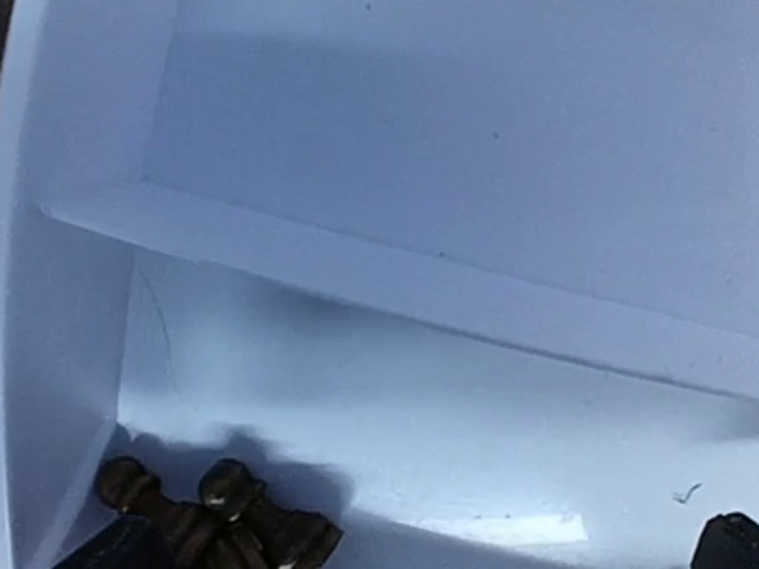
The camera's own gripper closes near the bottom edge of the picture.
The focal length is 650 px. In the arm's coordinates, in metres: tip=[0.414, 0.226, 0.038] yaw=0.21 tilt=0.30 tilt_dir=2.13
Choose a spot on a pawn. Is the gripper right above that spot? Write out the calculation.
Pawn: pixel (299, 539)
Spot straight below the gripper: (444, 492)
Gap right in the image ≈ -0.026 m
Gap up in the image ≈ -0.006 m
Image right, in the arm's axes = (cos(yaw), sin(yaw)) = (cos(0.21), sin(0.21)) = (0.978, 0.208)
Image up, in the arm's axes = (-sin(yaw), cos(yaw)) = (-0.208, 0.978)
Move = gap right * image right + gap up * image up = -0.026 * (0.978, 0.208) + (-0.006) * (-0.208, 0.978) = (-0.024, -0.011) m
Target = tip + move = (0.414, 0.226) + (-0.024, -0.011) = (0.390, 0.215) m
Length of the move = sqrt((-0.024)^2 + (-0.011)^2) = 0.026 m
Lined up (within 0.02 m)? 0.026 >= 0.02, so no
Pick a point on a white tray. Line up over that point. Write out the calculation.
White tray: pixel (485, 133)
Spot straight below the gripper: (444, 492)
Gap right in the image ≈ 0.008 m
Gap up in the image ≈ 0.066 m
Image right, in the arm's axes = (cos(yaw), sin(yaw)) = (cos(0.21), sin(0.21)) = (0.978, 0.208)
Image up, in the arm's axes = (-sin(yaw), cos(yaw)) = (-0.208, 0.978)
Move = gap right * image right + gap up * image up = 0.008 * (0.978, 0.208) + 0.066 * (-0.208, 0.978) = (-0.006, 0.066) m
Target = tip + move = (0.414, 0.226) + (-0.006, 0.066) = (0.408, 0.292) m
Length of the move = sqrt((-0.006)^2 + 0.066^2) = 0.066 m
Lined up before moving (within 0.02 m)? 0.066 >= 0.02, so no
